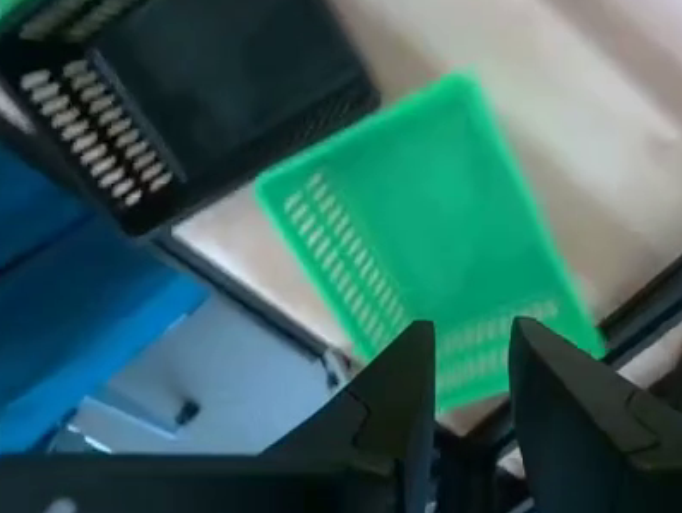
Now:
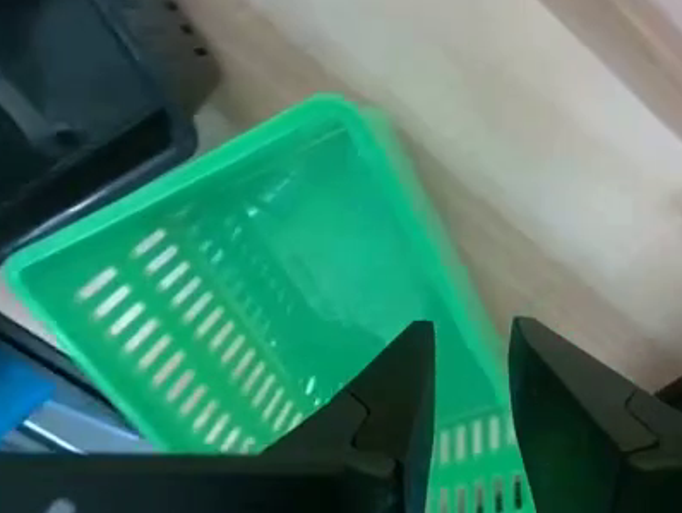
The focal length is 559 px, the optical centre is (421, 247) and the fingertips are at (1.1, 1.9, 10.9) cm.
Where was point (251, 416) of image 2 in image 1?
[380, 310]
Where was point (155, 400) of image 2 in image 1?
[332, 285]
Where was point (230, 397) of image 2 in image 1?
[369, 296]
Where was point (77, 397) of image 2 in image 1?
[220, 308]
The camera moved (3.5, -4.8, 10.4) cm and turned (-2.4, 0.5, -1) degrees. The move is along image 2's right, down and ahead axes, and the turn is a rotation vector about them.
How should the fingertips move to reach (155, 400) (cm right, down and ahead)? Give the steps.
In image 1: (332, 285)
Lens distortion: small
Corrected for the turn = (332, 285) rotated by (2.4, -0.5, 1) degrees = (327, 260)
Disparity in x = 327 - 155 = 172 px
Pixels from centre = 327 - 421 = -94 px
Depth = (focal length * move right - pixels from centre * move ahead) / disparity = (559 * 3.5 - (-94) * 10.4) / 172 = (1956.5 - (-977.6)) / 172 = 2934.1 / 172 = 17.1 cm
Right of the camera = (x - centre x) * depth / focal length = (155 - 421) * 17.1 / 559 = -8.1 cm
Down from the camera = (y - centre y) * depth / focal length = (400 - 247) * 17.1 / 559 = 4.7 cm
Offset = (right, down, depth) - fingertips = (-8.1, 4.7, 17.1) - (1.1, 1.9, 10.9) = (-9.2, 2.8, 6.2) cm
Would the fingertips close on that exact spot? no
